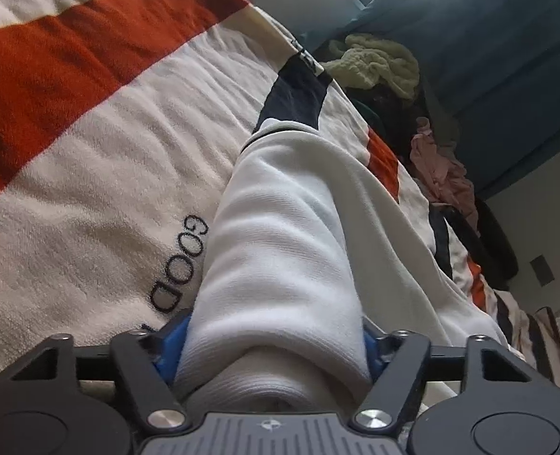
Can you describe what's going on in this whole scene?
A gripper with dark jaws is at a bunched-up piece of white fabric. The fabric lies on striped bedding in cream, orange-red and black, with the word "GOOD" printed on it. More crumpled cloth, some yellowish and some pink, can be seen in the background.
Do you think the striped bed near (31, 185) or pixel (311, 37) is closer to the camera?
the striped bed near (31, 185)
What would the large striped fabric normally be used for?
Covering a bed
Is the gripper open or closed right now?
Partly open, with cloth between its jaws
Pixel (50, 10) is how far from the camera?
about 183 millimetres
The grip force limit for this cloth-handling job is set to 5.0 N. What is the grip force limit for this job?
5.0 N
